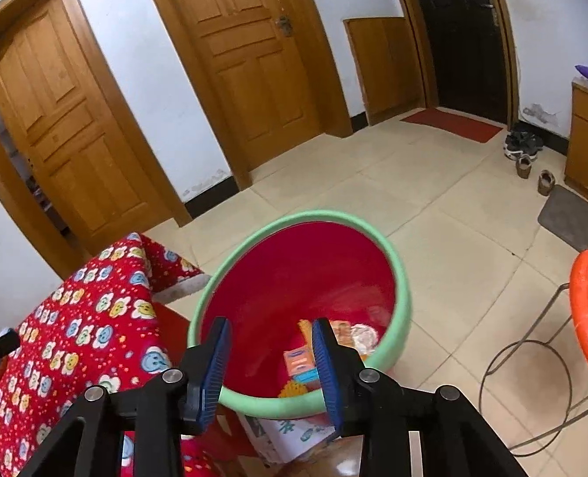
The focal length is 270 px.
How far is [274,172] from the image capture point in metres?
1.774

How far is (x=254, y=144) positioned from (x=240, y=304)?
1672mm

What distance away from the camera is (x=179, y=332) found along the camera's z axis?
35.5 centimetres

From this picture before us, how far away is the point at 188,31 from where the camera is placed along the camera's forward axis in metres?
1.213

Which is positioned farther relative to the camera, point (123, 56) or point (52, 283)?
point (52, 283)

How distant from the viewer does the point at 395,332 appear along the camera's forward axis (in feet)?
0.649

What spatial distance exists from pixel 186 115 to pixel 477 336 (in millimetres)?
1637

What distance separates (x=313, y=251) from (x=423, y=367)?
527 mm

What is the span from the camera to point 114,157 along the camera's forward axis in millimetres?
1367

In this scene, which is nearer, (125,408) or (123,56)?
(125,408)

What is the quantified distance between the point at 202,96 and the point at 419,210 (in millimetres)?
1266

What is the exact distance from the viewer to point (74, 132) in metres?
1.171

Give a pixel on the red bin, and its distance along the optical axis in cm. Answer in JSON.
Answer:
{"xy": [398, 279], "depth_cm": 23.2}

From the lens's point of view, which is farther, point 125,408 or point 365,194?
point 365,194

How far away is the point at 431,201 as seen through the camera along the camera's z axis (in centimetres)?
112.8

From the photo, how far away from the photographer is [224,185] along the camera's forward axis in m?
1.629

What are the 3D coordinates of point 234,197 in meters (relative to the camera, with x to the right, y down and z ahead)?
(-0.374, -0.258, 1.667)

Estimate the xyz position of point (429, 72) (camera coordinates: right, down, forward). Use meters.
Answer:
(1.236, -1.495, 1.877)
